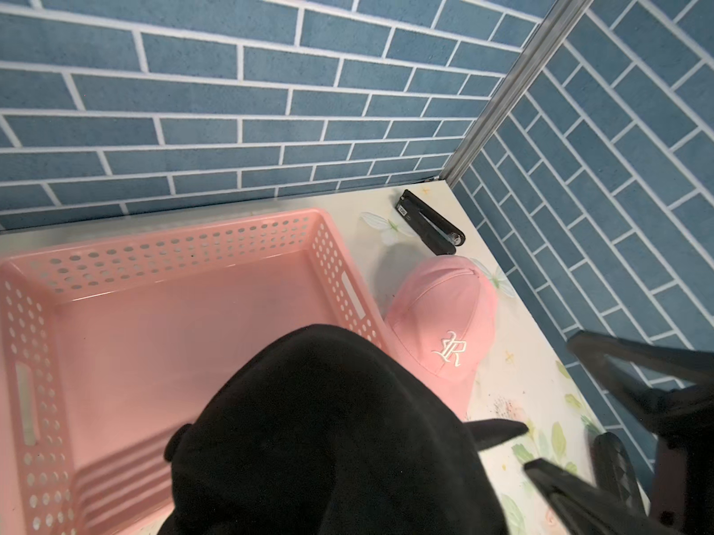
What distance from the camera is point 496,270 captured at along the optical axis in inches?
24.79

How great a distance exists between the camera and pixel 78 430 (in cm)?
30.2

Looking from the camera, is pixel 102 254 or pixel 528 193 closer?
pixel 102 254

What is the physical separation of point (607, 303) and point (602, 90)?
1.095ft

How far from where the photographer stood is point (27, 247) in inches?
14.99

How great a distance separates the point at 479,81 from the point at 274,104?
374 millimetres

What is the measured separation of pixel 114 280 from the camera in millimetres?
366

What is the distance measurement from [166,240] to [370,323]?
256 mm

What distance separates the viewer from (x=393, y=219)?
59.6 centimetres

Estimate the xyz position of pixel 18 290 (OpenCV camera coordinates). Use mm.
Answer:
(-322, 20, 302)

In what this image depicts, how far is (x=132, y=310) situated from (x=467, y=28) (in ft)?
1.890

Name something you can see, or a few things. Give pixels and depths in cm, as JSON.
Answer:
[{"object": "pink cap", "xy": [444, 324], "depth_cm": 39.5}, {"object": "black stapler", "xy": [429, 221], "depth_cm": 60.6}, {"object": "basket", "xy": [176, 312], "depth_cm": 38.4}]

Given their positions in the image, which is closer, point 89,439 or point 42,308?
point 89,439

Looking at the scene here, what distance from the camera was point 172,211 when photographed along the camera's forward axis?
1.546 ft

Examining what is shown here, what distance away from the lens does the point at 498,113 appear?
60.6cm

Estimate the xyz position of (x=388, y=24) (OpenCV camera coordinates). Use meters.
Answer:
(0.042, -0.286, 0.397)

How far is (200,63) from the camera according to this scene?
1.114ft
